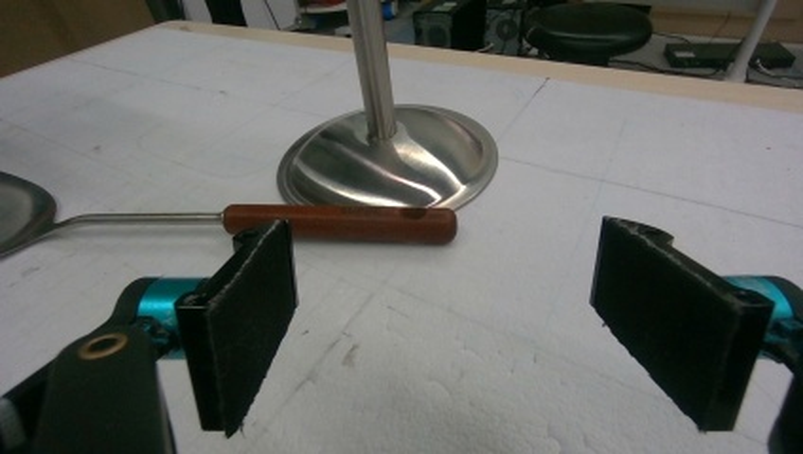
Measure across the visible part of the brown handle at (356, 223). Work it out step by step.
Physical size ≈ 12.1 cm
Edges: (224, 219), (455, 226)
Size in pixels = √((455 − 224)² + (226 − 219)²) = 231 px
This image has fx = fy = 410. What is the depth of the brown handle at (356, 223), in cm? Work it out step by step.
Depth = focal length × physical size ÷ size in pixels = 410 × 12.1 ÷ 231 = 21.5 cm
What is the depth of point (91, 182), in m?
0.295
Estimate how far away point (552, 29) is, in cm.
100.4
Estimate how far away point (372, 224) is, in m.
0.208
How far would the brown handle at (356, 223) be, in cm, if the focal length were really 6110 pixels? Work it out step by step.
Depth = focal length × physical size ÷ size in pixels = 6110 × 12.1 ÷ 231 = 320.0 cm
